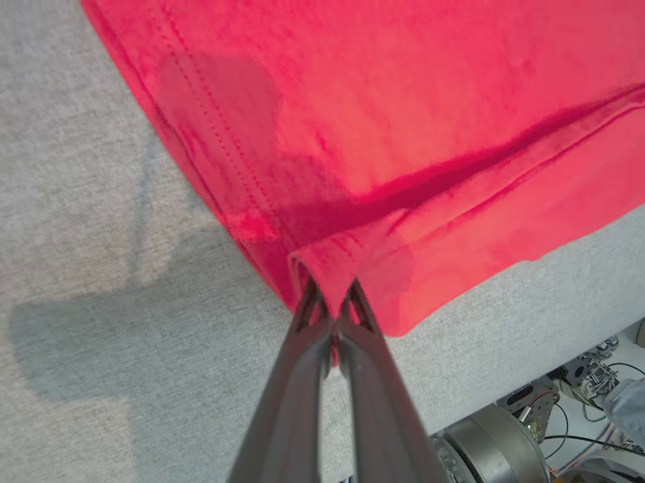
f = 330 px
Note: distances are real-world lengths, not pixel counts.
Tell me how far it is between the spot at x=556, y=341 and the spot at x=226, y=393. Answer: 8.8 inches.
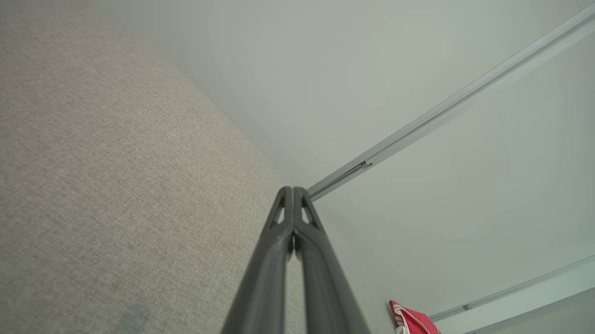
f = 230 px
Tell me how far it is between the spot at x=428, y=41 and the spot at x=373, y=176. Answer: 14.8 inches.
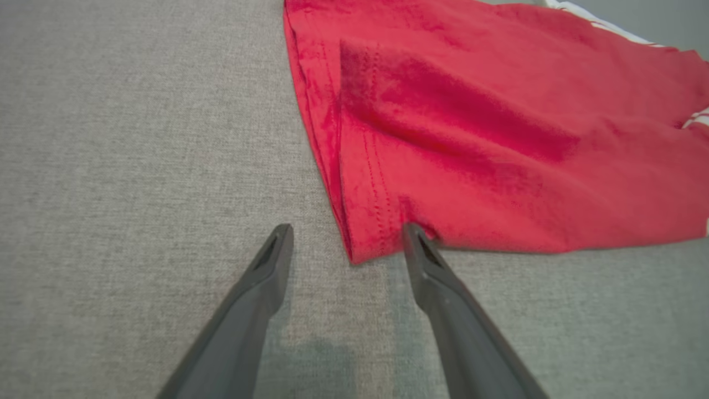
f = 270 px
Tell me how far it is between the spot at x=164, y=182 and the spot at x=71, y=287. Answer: 2.0 inches.
